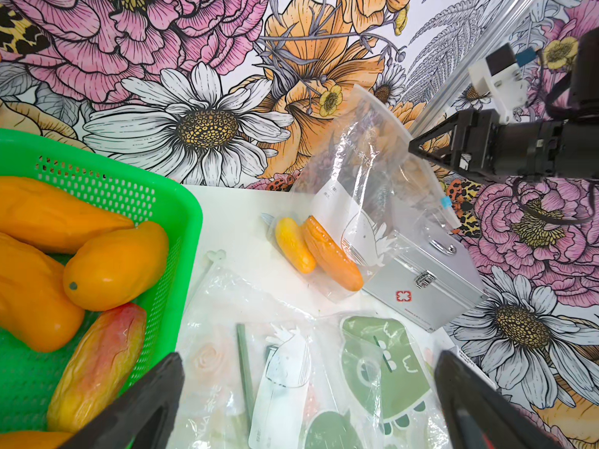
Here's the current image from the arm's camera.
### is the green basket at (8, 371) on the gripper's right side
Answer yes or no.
No

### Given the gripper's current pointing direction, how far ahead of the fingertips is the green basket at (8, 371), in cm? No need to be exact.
The fingertips would draw level with the green basket at (8, 371) after a forward move of 10 centimetres.

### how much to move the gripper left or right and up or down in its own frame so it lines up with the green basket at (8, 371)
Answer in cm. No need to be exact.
In the gripper frame, pointing the fingers straight at the green basket at (8, 371) calls for a shift of 29 centimetres left and 14 centimetres down.

